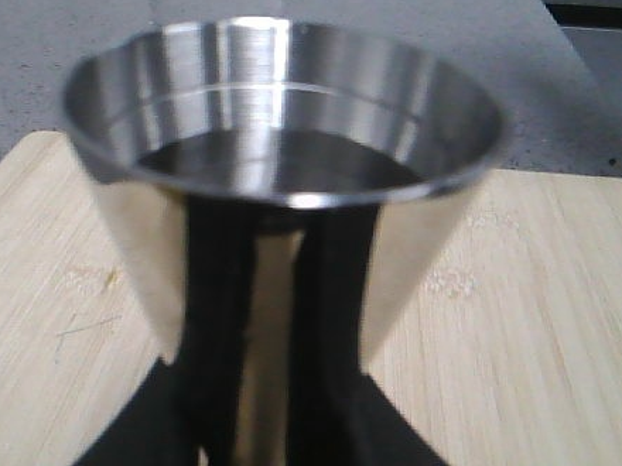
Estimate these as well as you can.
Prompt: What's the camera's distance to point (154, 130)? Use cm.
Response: 9.1 centimetres

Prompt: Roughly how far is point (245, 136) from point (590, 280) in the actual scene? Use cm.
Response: 18.9 centimetres

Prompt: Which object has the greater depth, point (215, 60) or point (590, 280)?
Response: point (590, 280)

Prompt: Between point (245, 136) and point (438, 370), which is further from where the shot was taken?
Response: point (438, 370)

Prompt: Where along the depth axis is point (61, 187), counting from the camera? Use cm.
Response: 28.3 centimetres

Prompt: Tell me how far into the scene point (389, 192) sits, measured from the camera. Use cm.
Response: 6.1 centimetres

